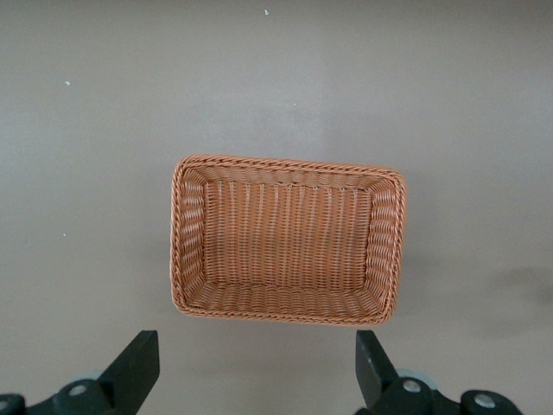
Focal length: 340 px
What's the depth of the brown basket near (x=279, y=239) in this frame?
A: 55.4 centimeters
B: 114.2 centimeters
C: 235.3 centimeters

A: 55.4 centimeters

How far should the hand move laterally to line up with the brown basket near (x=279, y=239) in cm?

Right by 1.0 centimeters.

